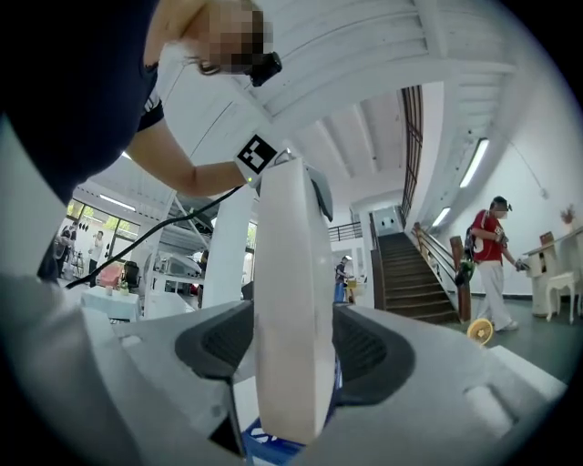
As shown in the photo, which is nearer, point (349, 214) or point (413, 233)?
point (413, 233)

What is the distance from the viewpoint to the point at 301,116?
1.209 metres

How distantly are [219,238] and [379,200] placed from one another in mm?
7664

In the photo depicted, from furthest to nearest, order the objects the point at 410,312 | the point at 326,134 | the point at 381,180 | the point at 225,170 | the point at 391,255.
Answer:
the point at 381,180
the point at 326,134
the point at 391,255
the point at 410,312
the point at 225,170

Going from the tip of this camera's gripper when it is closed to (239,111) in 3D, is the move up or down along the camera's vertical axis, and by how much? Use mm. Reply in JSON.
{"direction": "up", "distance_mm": 1567}

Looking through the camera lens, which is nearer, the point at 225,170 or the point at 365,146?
the point at 225,170

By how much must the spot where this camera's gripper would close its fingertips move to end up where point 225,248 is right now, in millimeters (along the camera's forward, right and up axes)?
(985, -564, -71)

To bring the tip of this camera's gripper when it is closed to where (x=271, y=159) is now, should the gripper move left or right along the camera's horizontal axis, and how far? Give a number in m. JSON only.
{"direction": "left", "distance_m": 0.027}

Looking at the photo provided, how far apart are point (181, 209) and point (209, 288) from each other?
0.722 meters

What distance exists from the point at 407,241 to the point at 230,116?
5.894 m

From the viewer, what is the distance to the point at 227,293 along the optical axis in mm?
1006

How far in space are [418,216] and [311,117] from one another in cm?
378.2

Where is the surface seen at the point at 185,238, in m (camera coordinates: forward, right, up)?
(1.252, -1.150, -0.049)

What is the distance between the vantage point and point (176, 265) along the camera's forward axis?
3.796ft

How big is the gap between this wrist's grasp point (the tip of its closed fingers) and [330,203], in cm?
18.3

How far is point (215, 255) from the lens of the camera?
1043 mm

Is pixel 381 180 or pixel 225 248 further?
pixel 381 180

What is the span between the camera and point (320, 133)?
482.8 cm

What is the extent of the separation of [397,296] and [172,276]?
3.506 meters

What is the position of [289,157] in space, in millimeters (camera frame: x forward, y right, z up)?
(206, -6, 124)

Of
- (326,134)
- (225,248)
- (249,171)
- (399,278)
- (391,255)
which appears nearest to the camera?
(249,171)

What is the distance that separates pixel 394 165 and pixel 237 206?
8.115 m

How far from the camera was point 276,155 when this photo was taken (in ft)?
0.672

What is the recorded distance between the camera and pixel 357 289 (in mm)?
2094

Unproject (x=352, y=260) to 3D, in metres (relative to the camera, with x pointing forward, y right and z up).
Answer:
(6.069, 2.764, -1.240)

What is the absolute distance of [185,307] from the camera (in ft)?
4.531

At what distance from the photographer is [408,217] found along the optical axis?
12.699ft
